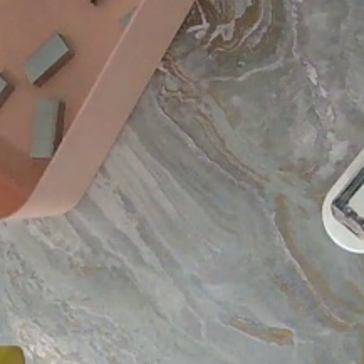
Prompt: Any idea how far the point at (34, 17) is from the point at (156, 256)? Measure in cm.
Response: Straight line: 12.7 cm.

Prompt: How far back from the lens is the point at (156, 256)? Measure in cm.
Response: 26.5 cm.

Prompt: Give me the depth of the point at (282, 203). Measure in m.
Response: About 0.247 m.

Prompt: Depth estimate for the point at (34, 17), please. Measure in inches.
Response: Somewhere near 11.9 in.

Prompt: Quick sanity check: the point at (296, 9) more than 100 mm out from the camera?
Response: yes

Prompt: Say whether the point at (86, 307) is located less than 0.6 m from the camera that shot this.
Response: yes

